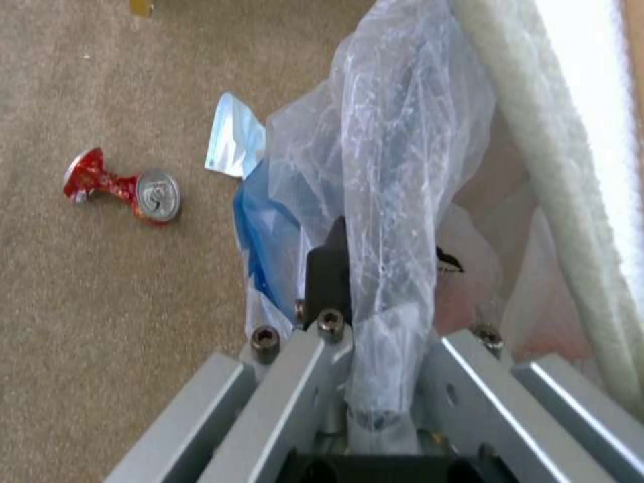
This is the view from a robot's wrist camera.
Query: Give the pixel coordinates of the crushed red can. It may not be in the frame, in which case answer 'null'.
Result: (124, 188)
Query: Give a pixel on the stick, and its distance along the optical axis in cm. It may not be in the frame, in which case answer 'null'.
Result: null
